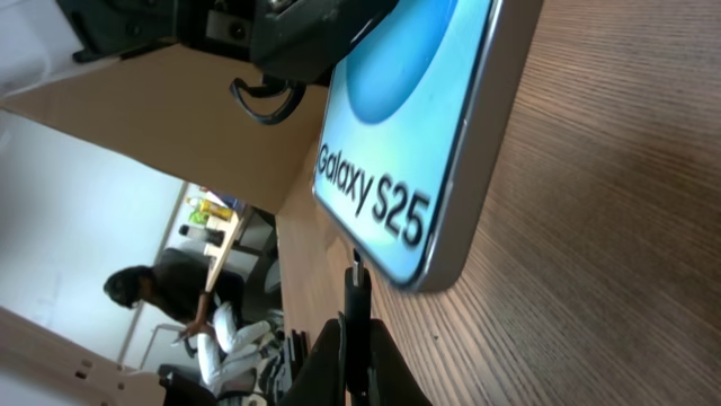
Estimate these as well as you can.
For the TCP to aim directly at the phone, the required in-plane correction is 1.1 centimetres right and 6.4 centimetres up.
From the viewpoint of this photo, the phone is 6.0 centimetres away.
